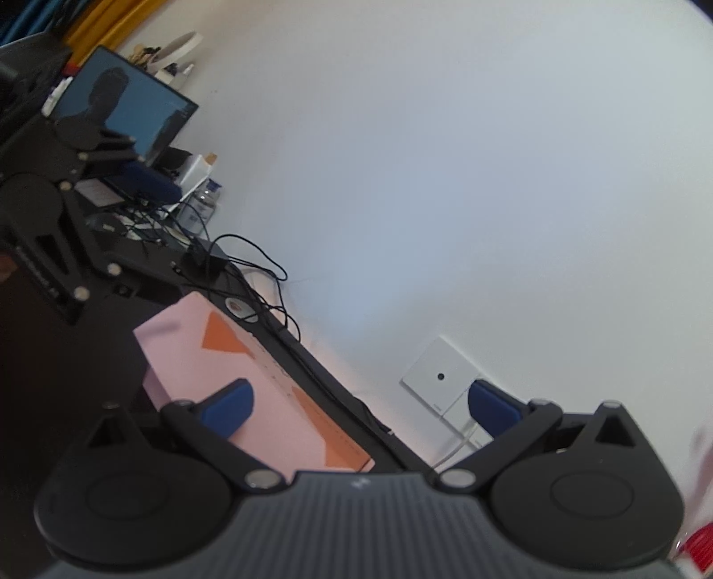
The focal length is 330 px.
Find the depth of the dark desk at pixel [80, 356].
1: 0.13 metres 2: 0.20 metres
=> 2
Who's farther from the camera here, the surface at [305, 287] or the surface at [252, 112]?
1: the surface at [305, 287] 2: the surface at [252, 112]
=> 2
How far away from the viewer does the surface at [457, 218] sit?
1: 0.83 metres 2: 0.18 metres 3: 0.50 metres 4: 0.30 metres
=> 3
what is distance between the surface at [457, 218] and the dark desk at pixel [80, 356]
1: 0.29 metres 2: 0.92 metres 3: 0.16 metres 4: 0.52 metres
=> 4
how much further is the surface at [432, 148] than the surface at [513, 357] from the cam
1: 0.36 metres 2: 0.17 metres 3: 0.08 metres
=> 3
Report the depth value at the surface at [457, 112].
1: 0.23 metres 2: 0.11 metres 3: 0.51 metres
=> 3
